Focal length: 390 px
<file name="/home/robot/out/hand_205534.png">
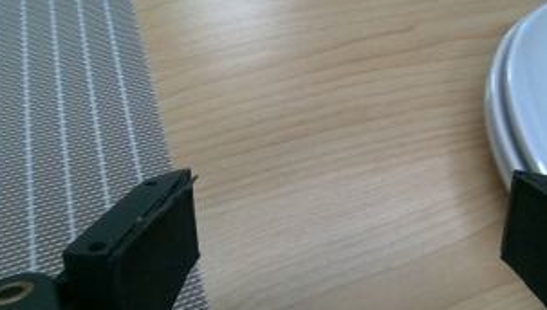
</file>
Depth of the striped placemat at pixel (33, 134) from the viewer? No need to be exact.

The depth at the striped placemat at pixel (33, 134) is 166 millimeters.

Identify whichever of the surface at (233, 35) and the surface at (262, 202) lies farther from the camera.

Between the surface at (233, 35) and the surface at (262, 202), the more distant from the lens is the surface at (233, 35).

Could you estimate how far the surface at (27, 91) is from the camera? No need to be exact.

Measured from the camera, the surface at (27, 91) is 178 millimeters away.

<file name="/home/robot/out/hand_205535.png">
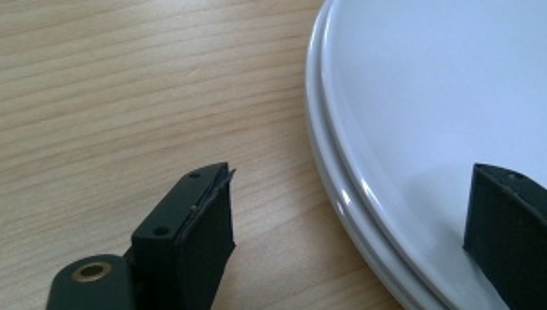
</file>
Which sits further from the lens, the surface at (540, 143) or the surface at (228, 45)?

As for the surface at (228, 45) and the surface at (540, 143), the farther away is the surface at (228, 45).

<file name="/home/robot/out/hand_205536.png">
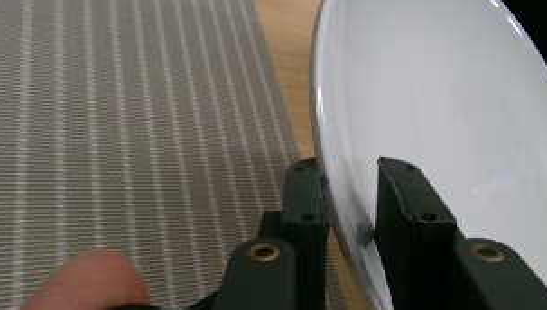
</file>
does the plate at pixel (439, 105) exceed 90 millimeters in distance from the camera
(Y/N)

Y.

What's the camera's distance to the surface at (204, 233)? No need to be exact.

From the viewpoint of this photo, the surface at (204, 233) is 185 millimeters away.

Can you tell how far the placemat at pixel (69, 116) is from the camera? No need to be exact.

From where the picture was taken, the placemat at pixel (69, 116) is about 184 millimeters away.

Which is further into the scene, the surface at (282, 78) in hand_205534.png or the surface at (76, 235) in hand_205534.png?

Between the surface at (282, 78) in hand_205534.png and the surface at (76, 235) in hand_205534.png, the more distant from the lens is the surface at (282, 78) in hand_205534.png.

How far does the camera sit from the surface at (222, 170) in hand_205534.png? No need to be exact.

The estimated depth of the surface at (222, 170) in hand_205534.png from the camera is 159 millimeters.

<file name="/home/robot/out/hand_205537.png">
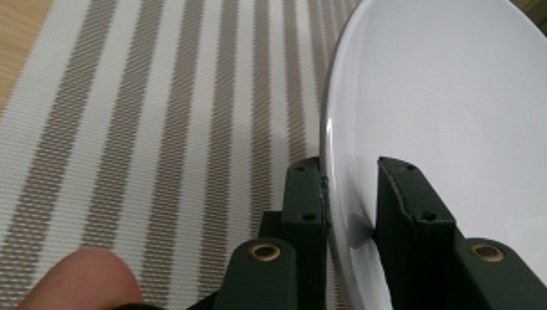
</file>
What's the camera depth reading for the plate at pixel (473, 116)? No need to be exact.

The depth at the plate at pixel (473, 116) is 170 millimeters.

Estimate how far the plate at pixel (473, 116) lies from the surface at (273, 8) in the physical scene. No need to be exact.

Going straight from the surface at (273, 8) to the plate at pixel (473, 116) covers 170 millimeters.

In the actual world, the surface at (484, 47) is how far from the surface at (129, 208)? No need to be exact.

Between the surface at (484, 47) and the surface at (129, 208), the distance is 172 millimeters.

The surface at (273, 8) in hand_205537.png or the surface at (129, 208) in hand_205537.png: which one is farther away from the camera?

As for the surface at (273, 8) in hand_205537.png and the surface at (129, 208) in hand_205537.png, the farther away is the surface at (273, 8) in hand_205537.png.

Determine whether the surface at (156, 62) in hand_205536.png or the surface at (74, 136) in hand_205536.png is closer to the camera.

Weighing the surface at (156, 62) in hand_205536.png against the surface at (74, 136) in hand_205536.png for camera distance, the nearer is the surface at (74, 136) in hand_205536.png.

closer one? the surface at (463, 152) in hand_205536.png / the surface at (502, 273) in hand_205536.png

In the comparison between the surface at (463, 152) in hand_205536.png and the surface at (502, 273) in hand_205536.png, the closer to the camera is the surface at (502, 273) in hand_205536.png.

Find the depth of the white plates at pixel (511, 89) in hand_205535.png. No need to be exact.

Measured from the camera, the white plates at pixel (511, 89) in hand_205535.png is 142 millimeters away.

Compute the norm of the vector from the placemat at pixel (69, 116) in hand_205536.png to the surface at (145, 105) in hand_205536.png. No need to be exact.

A straight line from the placemat at pixel (69, 116) in hand_205536.png to the surface at (145, 105) in hand_205536.png would be 35 millimeters long.

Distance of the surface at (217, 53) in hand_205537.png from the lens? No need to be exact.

The surface at (217, 53) in hand_205537.png has a depth from the camera of 235 millimeters.

